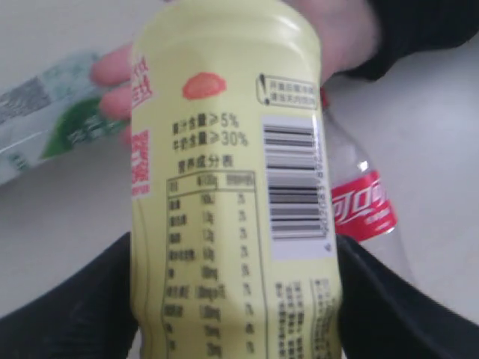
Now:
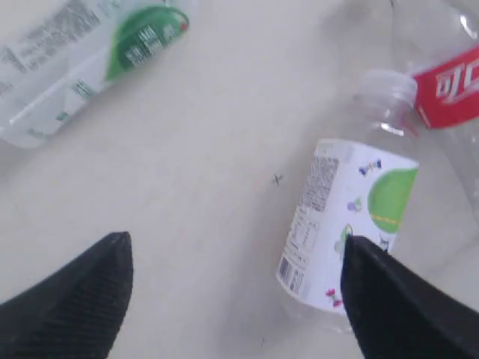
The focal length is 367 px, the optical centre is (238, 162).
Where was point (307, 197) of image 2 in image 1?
hidden
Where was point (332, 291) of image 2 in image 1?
out of view
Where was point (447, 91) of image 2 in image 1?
[340, 214]
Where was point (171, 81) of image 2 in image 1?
[107, 165]
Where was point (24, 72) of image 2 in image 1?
out of view
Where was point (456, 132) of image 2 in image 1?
hidden
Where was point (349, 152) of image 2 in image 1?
hidden
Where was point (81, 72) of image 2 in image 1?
[22, 141]
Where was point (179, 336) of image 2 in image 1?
out of view
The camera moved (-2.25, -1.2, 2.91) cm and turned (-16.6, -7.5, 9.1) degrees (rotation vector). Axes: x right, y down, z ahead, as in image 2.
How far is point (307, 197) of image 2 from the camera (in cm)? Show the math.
In image 1: hidden, so can't triangulate
Estimated depth ≈ 26.0 cm
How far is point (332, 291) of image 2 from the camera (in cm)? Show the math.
In image 1: out of view, so can't triangulate
Estimated depth ≈ 23.4 cm
